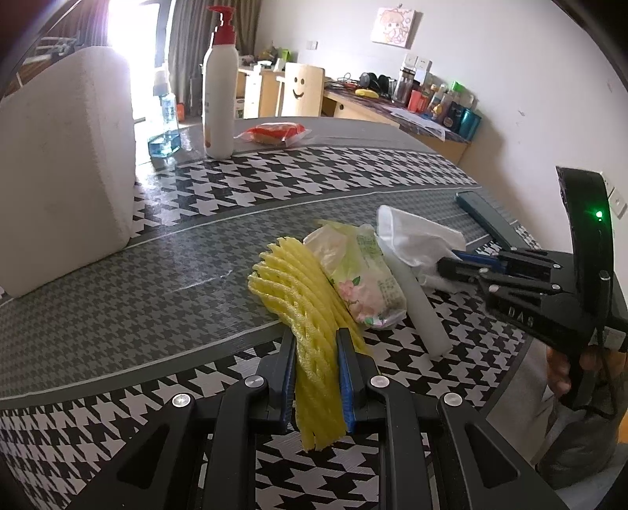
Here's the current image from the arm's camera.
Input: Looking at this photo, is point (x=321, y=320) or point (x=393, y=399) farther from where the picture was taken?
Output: Point (x=321, y=320)
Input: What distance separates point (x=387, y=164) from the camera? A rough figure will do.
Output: 13 in
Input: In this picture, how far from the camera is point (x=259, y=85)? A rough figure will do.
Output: 49 in
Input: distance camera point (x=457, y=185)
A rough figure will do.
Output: 14 in
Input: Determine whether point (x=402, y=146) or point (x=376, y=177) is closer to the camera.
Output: Point (x=376, y=177)
